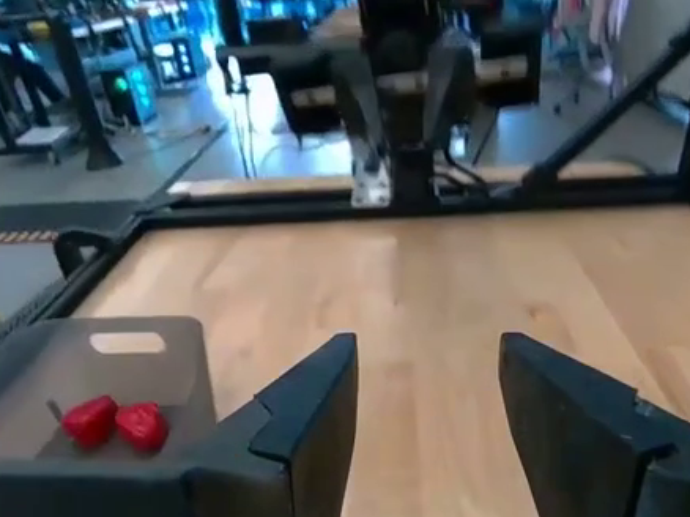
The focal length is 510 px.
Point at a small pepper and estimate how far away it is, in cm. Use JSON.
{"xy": [144, 427], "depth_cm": 35.1}
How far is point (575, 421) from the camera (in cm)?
7.1
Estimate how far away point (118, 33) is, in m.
4.361
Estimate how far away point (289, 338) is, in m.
0.468
